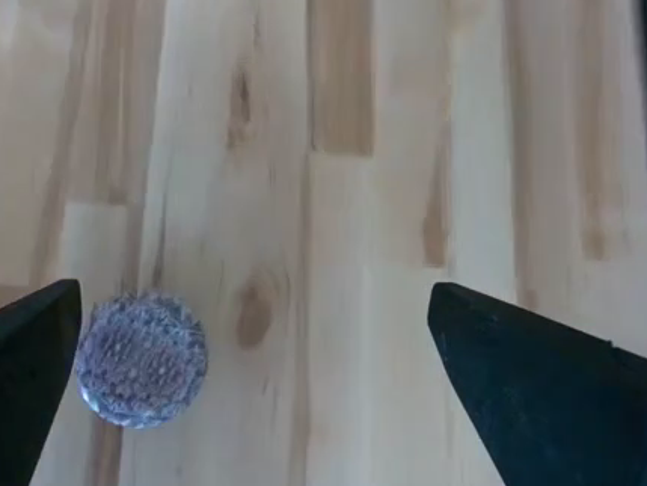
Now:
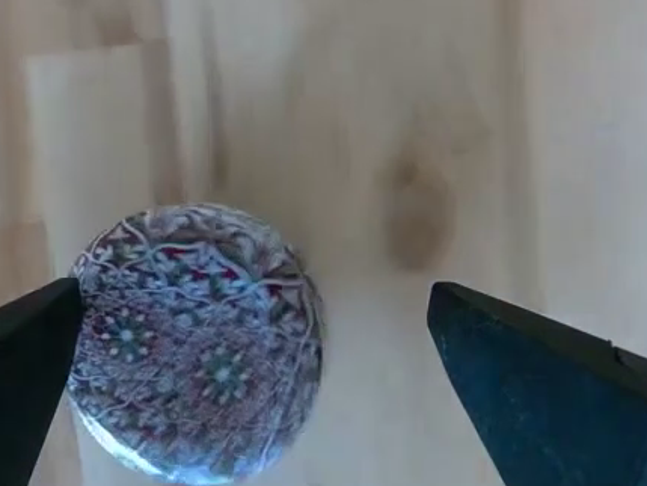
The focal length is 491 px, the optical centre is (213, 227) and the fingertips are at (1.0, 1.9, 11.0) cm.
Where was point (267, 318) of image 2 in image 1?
[187, 346]
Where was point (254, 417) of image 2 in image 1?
[173, 391]
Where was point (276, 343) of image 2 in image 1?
[189, 357]
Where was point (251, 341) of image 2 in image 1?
[177, 355]
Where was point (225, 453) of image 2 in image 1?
[158, 407]
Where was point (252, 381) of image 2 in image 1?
[175, 374]
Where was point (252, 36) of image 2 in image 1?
[185, 212]
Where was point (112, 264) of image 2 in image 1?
[117, 312]
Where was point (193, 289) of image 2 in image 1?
[155, 329]
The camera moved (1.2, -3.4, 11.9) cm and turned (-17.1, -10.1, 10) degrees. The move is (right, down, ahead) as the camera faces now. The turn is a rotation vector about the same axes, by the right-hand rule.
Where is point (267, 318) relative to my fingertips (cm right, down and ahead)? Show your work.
Match in image 1: (187, 346)
Lens distortion: small
With the camera's turn undone = (187, 346) rotated by (17.1, 10.1, -10) degrees = (282, 193)
Shift in y = 193 − 318 = -125 px
Pixels from centre = 193 − 227 = -34 px
Depth = (focal length × move down − pixels from centre × move ahead) / shift = (491 × (-3.4) − (-34) × 11.9) / (-125) = (-1669.4 − (-404.6)) / (-125) = -1264.8 / (-125) = 10.1 cm
Right of the camera = (x − centre x) × depth / focal length = (267 − 213) × 10.1 / 491 = 1.1 cm
Down from the camera = (y − centre y) × depth / focal length = (318 − 227) × 10.1 / 491 = 1.9 cm
From the fingertips = (right, down, depth) − fingertips = (1.1, 1.9, 10.1) − (1.0, 1.9, 11.0) = (0.1, 0.0, -0.9) cm
Between the fingers? yes
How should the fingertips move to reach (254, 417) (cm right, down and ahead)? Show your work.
Match in image 1: (173, 391)
Lens distortion: small
With the camera's turn undone = (173, 391) rotated by (17.1, 10.1, -10) degrees = (275, 236)
Shift in y = 236 − 417 = -181 px
Pixels from centre = 236 − 227 = 9 px
Depth = (focal length × move down − pixels from centre × move ahead) / shift = (491 × (-3.4) − 9 × 11.9) / (-181) = (-1669.4 − 107.1) / (-181) = -1776.5 / (-181) = 9.8 cm
Right of the camera = (x − centre x) × depth / focal length = (254 − 213) × 9.8 / 491 = 0.8 cm
Down from the camera = (y − centre y) × depth / focal length = (417 − 227) × 9.8 / 491 = 3.8 cm
From the fingertips = (right, down, depth) − fingertips = (0.8, 3.8, 9.8) − (1.0, 1.9, 11.0) = (-0.2, 1.9, -1.2) cm
Between the fingers? maybe
